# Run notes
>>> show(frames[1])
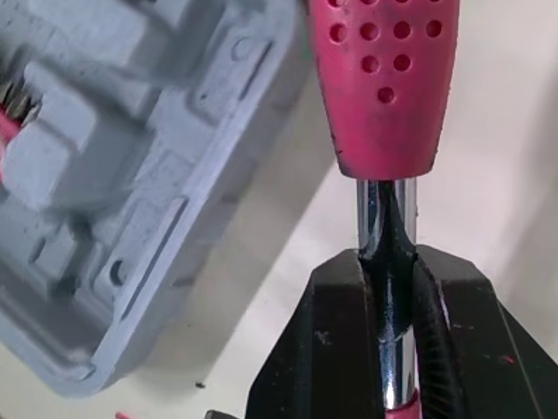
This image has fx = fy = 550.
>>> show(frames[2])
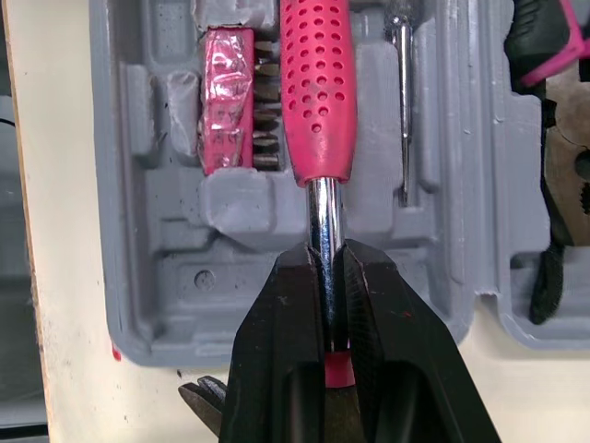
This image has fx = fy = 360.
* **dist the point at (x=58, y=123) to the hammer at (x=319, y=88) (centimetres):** 10.3
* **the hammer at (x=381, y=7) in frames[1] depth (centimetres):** 7.4
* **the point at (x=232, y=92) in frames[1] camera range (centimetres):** 13.9
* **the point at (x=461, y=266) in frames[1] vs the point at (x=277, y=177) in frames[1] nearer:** point at (x=461, y=266) in frames[1]
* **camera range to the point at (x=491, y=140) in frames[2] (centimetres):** 11.5
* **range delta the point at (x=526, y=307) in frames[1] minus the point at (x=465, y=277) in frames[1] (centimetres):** 3.8
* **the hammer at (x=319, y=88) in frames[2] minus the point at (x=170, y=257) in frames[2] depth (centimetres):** -2.2
